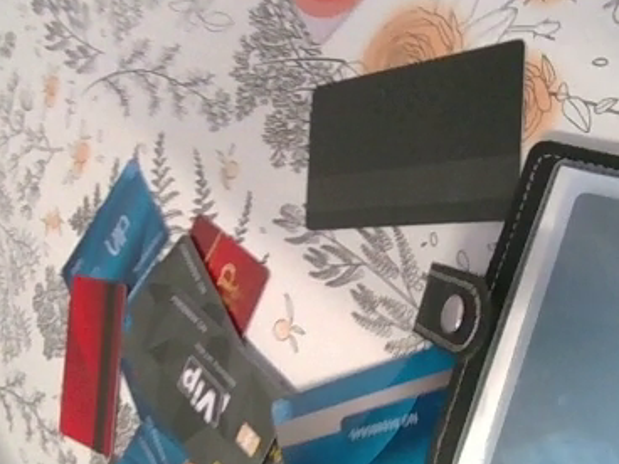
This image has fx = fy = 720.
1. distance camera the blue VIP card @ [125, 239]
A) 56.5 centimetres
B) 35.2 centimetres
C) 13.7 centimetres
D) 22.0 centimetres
B) 35.2 centimetres
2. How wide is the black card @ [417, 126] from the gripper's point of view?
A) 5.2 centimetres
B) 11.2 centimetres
A) 5.2 centimetres
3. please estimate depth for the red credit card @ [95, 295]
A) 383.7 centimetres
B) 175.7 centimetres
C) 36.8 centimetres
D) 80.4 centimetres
C) 36.8 centimetres
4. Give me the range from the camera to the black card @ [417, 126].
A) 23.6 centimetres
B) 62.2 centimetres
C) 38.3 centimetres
A) 23.6 centimetres
